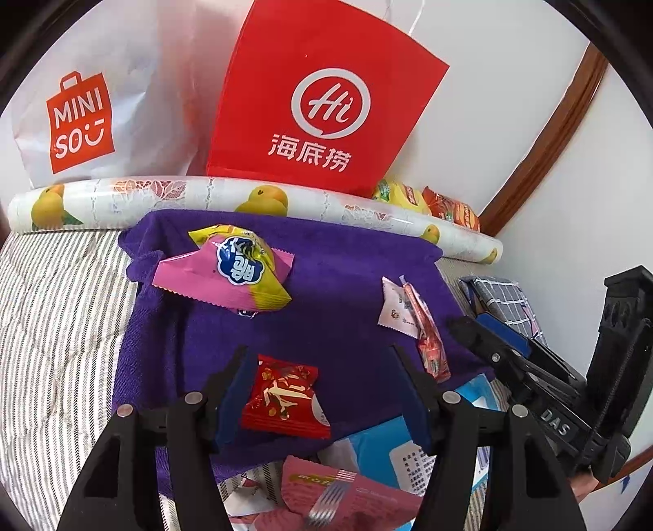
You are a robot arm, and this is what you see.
Question: What is the Euclidean distance between the fruit-print roll @ (253, 200) and the red snack packet @ (283, 398)?
Answer: 0.180 metres

Question: Checking: how far is the red snack packet @ (283, 398) from my camera right now?
Answer: 0.137 metres

Question: Which lies at a shorter distance from the camera: the pink-and-yellow chip bag @ (229, 271) or the red paper bag @ (322, 106)?
Answer: the pink-and-yellow chip bag

Question: Give the depth of the purple towel @ (347, 286) relative to the camera.
Answer: 0.269 metres

Question: From where this photo was taken, how far away is the small pale pink packet @ (394, 308)?
Answer: 0.257 metres

